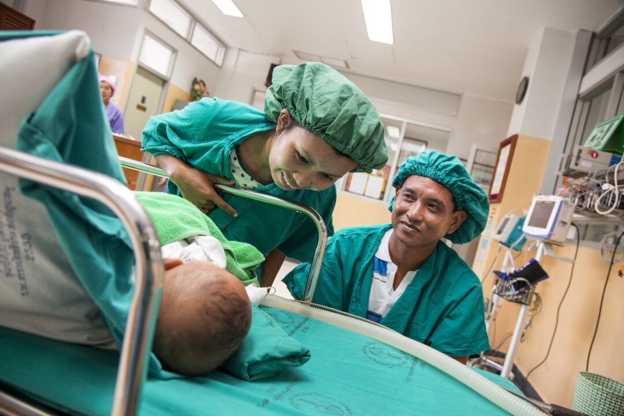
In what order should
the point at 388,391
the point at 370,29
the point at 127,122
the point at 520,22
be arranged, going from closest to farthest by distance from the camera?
the point at 388,391
the point at 520,22
the point at 370,29
the point at 127,122

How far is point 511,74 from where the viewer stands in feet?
19.6

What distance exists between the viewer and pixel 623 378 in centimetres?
245

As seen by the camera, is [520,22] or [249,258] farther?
[520,22]

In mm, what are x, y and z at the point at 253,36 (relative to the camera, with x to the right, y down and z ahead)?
(-1007, -2951, 7297)

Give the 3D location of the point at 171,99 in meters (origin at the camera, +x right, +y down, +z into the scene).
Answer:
(-2.47, -1.91, 7.48)

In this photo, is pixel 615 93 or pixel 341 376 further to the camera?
pixel 615 93

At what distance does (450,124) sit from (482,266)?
335 cm

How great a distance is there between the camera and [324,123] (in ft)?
3.85

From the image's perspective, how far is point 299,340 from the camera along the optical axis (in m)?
1.16

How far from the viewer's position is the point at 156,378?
733 mm

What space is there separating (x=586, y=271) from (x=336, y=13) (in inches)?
163

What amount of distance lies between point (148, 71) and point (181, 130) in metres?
5.96

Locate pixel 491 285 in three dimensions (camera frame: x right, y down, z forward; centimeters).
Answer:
(197, 85, 466)

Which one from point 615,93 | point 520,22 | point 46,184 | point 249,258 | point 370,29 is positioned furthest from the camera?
point 370,29

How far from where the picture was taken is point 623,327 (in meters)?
2.52

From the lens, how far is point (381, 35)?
19.1ft

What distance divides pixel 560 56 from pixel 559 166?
1.70 metres

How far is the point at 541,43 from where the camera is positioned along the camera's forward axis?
451 centimetres

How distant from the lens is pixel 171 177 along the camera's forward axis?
1.43 metres

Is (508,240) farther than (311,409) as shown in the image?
Yes

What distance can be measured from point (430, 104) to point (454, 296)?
6564 mm

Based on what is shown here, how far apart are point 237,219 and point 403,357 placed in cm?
77
